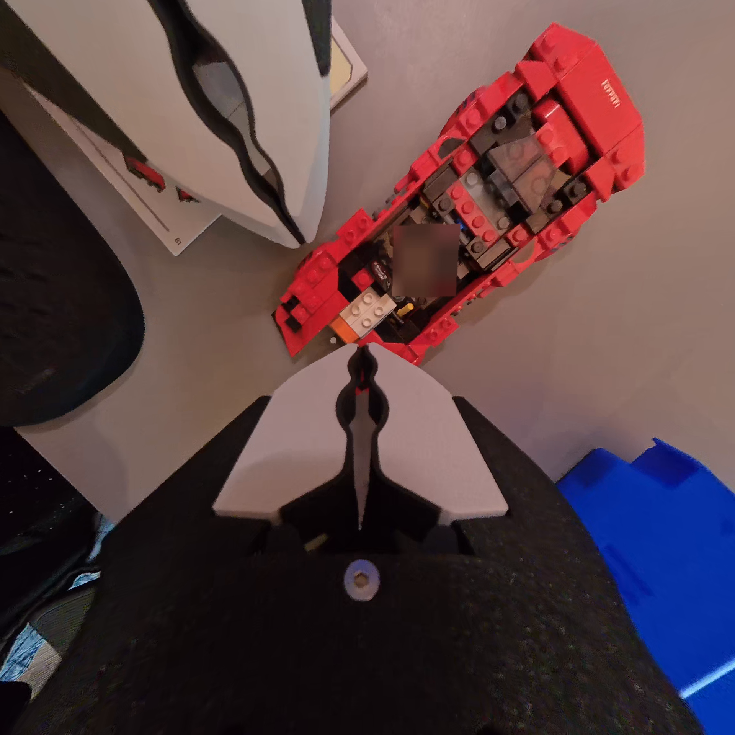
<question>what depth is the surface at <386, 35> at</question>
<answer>~136 mm</answer>
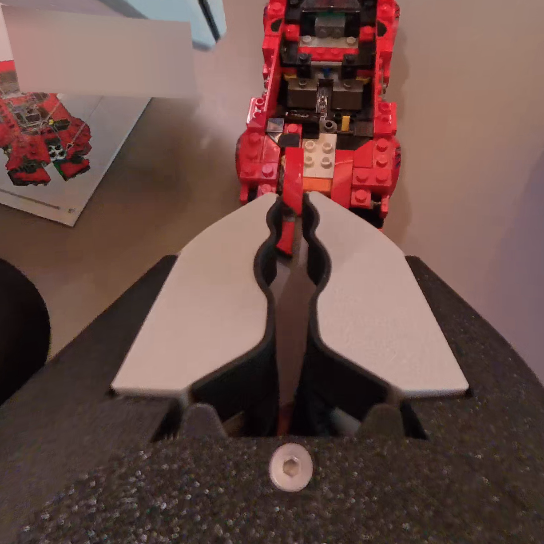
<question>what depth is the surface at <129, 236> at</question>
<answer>~177 mm</answer>
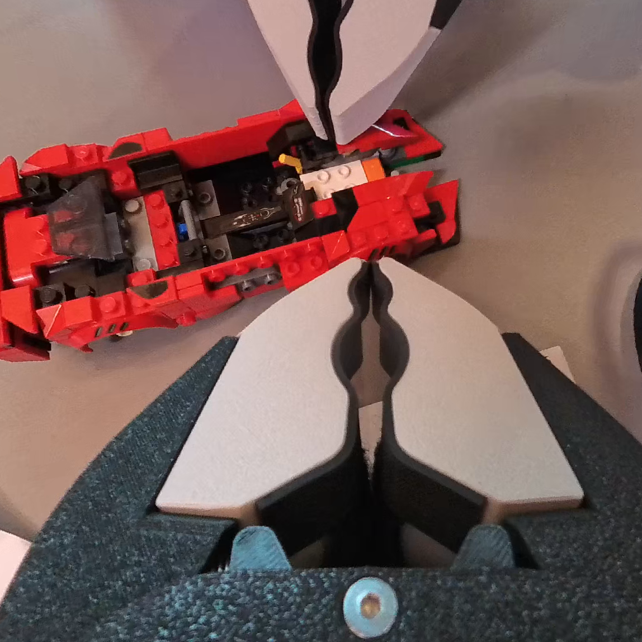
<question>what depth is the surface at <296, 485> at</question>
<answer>~69 mm</answer>
